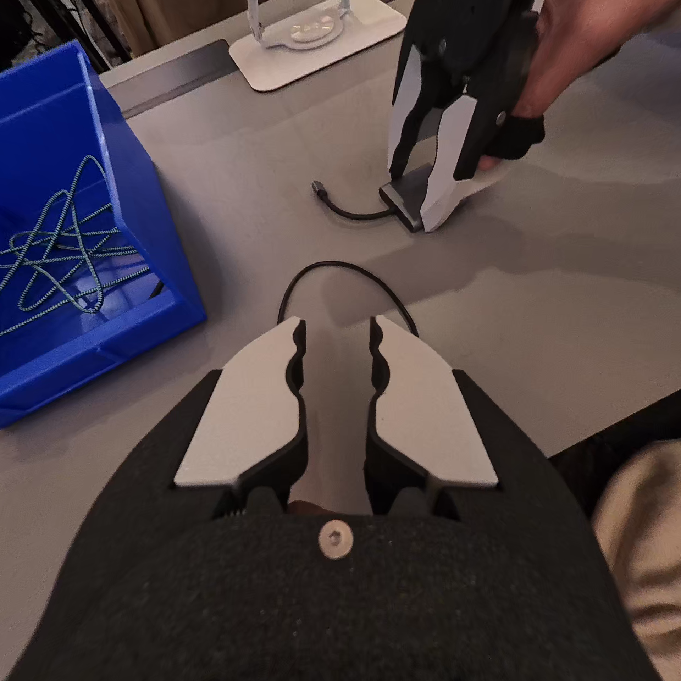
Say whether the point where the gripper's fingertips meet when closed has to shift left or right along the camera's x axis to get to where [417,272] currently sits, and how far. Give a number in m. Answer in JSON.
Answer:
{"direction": "right", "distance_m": 0.062}

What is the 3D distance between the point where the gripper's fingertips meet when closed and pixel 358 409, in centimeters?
7.5

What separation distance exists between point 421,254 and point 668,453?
10.81 inches

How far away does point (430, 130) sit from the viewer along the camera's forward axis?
0.237m

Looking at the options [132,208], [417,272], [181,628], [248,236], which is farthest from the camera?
[248,236]

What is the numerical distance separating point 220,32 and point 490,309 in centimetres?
62.4

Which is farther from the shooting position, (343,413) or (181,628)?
(343,413)

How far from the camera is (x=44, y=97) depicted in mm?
278

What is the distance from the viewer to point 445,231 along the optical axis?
238 mm

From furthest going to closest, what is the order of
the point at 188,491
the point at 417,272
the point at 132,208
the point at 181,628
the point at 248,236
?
the point at 248,236, the point at 417,272, the point at 132,208, the point at 188,491, the point at 181,628

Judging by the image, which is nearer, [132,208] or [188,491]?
[188,491]

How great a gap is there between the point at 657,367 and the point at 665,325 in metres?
0.031

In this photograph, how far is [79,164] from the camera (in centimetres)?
32.5

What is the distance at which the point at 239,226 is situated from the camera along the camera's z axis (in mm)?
280

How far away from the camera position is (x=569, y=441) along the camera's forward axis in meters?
0.166

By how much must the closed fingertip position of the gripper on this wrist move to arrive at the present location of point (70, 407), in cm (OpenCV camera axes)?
(-21.4, 6.3, 8.5)

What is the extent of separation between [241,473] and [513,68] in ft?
0.674

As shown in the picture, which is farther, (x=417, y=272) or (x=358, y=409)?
(x=417, y=272)

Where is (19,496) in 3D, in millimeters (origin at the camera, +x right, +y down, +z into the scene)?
(-231, 112, 205)

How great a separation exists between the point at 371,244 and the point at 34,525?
0.319 metres

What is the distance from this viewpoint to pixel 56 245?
297 mm

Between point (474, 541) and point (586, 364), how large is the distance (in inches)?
7.39

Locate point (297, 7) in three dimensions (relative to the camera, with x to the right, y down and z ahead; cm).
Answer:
(-6.8, -52.8, 45.4)

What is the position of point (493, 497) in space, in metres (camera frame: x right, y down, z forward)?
(0.032, 0.032, 0.059)

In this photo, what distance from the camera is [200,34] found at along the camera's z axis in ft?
1.557

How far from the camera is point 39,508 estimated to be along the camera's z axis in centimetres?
19.9

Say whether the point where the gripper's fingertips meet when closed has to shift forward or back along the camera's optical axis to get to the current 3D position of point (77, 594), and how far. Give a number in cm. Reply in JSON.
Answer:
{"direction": "back", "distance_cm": 9.7}
